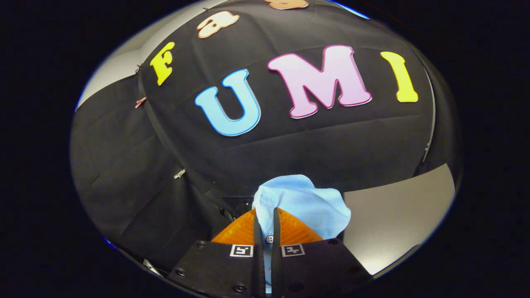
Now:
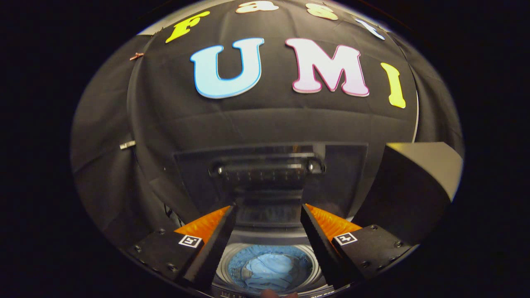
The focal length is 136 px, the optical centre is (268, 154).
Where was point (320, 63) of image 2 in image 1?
[310, 81]
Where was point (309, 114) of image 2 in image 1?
[312, 135]
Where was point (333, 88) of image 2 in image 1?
[329, 105]
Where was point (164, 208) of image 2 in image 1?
[219, 209]
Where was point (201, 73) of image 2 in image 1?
[212, 117]
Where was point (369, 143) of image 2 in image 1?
[377, 147]
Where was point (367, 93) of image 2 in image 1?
[369, 99]
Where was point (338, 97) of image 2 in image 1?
[337, 112]
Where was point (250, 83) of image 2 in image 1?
[255, 120]
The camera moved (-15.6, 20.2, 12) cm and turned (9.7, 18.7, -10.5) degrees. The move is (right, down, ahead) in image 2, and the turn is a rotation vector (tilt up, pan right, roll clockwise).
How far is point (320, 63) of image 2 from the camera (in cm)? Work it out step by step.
In image 1: (310, 81)
Lens distortion: too large to triangulate
Depth by eye ≈ 39.9 cm
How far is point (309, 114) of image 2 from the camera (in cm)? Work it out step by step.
In image 1: (312, 135)
Lens distortion: too large to triangulate
Depth by eye ≈ 49.4 cm
